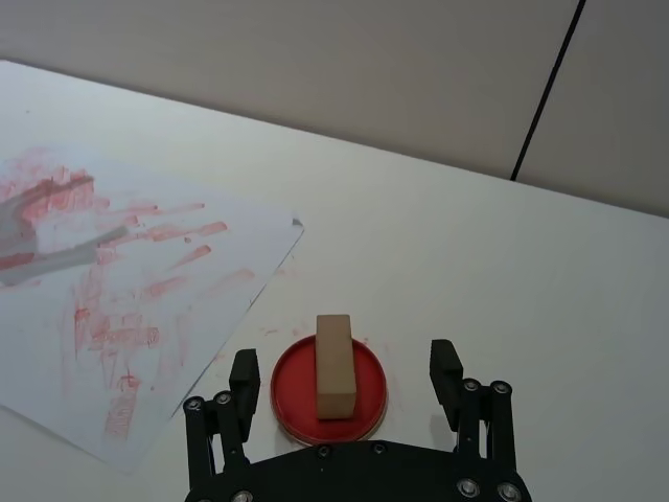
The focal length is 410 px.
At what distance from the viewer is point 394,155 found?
41.5 centimetres

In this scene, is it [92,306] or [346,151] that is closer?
[92,306]

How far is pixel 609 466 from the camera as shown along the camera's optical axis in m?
0.224

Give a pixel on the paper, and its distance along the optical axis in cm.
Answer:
[125,261], 30.6 cm

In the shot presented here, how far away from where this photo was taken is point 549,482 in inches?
8.52

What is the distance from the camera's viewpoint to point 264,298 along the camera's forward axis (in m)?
0.292

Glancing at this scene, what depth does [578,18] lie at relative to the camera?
311mm

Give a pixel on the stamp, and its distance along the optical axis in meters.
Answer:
(336, 365), 0.216 meters

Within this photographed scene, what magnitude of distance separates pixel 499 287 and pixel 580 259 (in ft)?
0.262

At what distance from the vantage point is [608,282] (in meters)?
0.314

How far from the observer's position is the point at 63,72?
524 millimetres

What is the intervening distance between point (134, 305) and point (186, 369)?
66 millimetres

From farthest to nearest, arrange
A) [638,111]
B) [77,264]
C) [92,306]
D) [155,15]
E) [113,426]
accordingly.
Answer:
1. [155,15]
2. [638,111]
3. [77,264]
4. [92,306]
5. [113,426]

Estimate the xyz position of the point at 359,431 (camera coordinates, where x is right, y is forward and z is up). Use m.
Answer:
(0.012, 0.222, -0.098)

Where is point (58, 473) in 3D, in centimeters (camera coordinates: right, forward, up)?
(-14.4, 21.0, -11.5)

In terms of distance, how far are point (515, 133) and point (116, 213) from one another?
1.180ft

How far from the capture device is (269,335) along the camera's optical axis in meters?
0.271

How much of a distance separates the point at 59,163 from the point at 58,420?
0.257m

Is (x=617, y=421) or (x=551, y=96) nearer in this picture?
(x=617, y=421)
